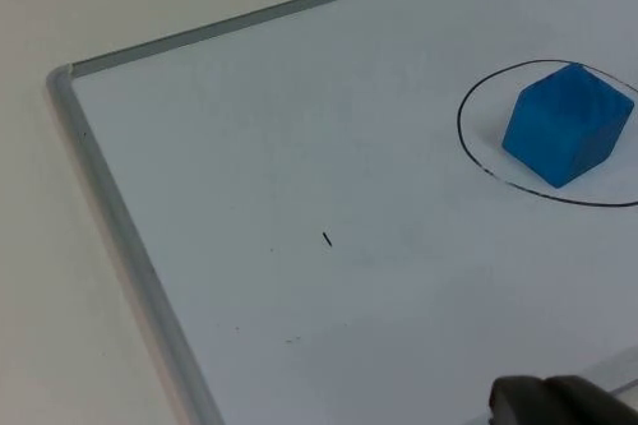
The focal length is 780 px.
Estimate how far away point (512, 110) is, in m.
0.56
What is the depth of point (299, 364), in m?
0.43
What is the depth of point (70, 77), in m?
0.60
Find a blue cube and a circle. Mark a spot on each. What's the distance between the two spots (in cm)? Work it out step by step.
Blue cube: at (571, 115), depth ~ 47.5 cm
Circle: at (608, 185), depth ~ 50.4 cm
Gap across the image ~ 5.4 cm
Depth gap = 50.4 - 47.5 = 2.9 cm
Distance = sqrt(gap across the image**2 + depth gap**2) = sqrt(5.4**2 + 2.9**2) = 6.1 cm
